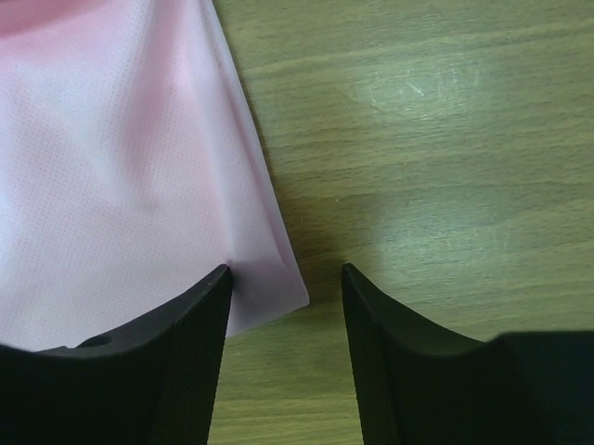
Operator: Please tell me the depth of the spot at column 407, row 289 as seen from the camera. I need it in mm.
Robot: Roughly 153 mm.
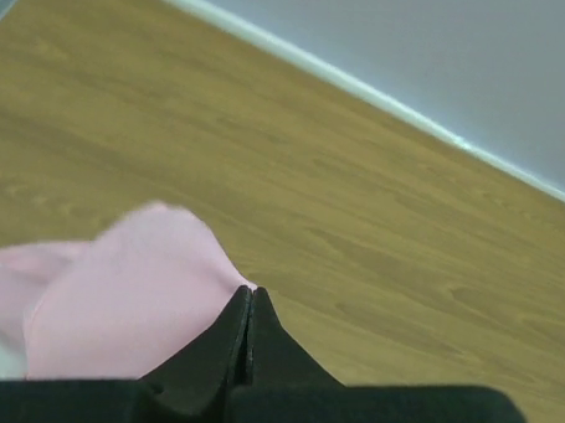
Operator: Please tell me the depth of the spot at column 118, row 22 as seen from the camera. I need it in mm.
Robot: Roughly 546 mm.
